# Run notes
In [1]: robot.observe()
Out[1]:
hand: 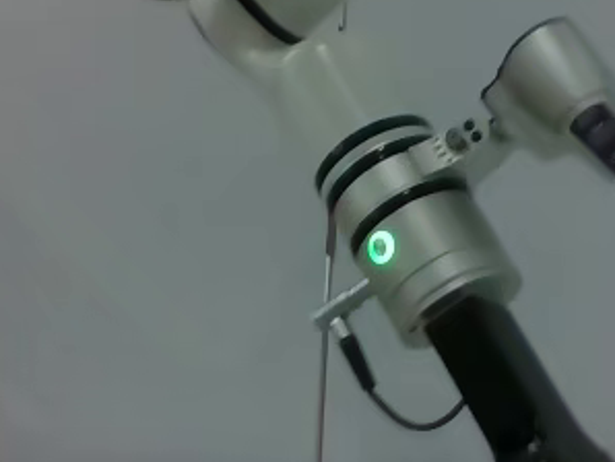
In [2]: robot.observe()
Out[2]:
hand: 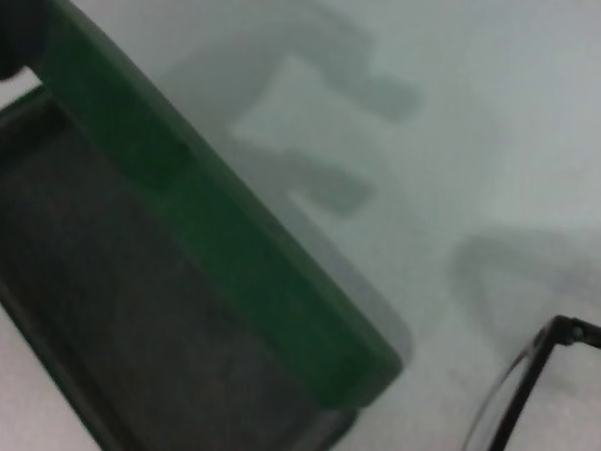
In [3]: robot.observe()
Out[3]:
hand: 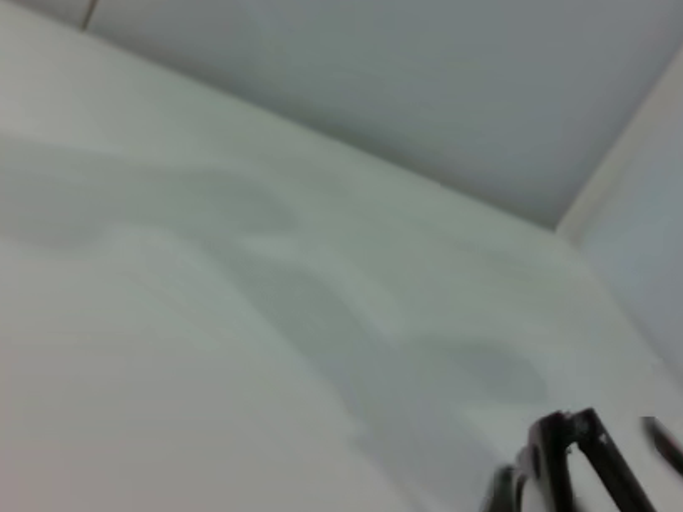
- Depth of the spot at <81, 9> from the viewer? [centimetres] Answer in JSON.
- {"answer_cm": 58.2}
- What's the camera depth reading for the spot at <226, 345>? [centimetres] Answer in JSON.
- {"answer_cm": 37.5}
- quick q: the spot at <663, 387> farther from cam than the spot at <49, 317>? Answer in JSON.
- {"answer": true}
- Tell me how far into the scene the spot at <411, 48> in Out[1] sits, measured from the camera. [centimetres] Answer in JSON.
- {"answer_cm": 74.9}
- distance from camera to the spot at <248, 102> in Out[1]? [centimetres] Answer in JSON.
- {"answer_cm": 75.6}
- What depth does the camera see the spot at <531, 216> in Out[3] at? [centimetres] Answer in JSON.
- {"answer_cm": 72.0}
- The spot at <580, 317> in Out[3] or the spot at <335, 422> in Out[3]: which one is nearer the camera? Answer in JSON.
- {"answer": "spot at <335, 422> in Out[3]"}
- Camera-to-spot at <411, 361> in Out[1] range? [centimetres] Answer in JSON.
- {"answer_cm": 76.2}
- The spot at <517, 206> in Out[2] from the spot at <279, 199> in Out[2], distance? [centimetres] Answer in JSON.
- {"answer_cm": 7.7}
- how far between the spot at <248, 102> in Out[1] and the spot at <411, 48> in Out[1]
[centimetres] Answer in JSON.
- {"answer_cm": 10.2}
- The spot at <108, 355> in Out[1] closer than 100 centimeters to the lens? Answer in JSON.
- {"answer": true}
